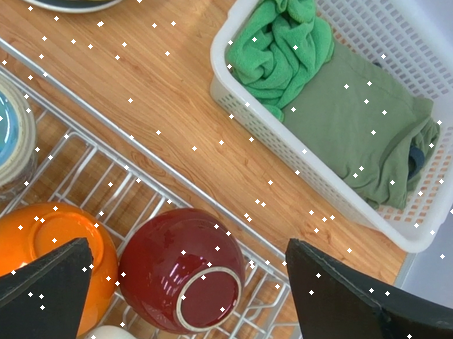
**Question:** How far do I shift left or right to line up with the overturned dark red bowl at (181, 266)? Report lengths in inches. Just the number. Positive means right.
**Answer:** -0.3

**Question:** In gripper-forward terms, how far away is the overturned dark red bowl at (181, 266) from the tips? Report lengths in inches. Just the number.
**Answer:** 2.7

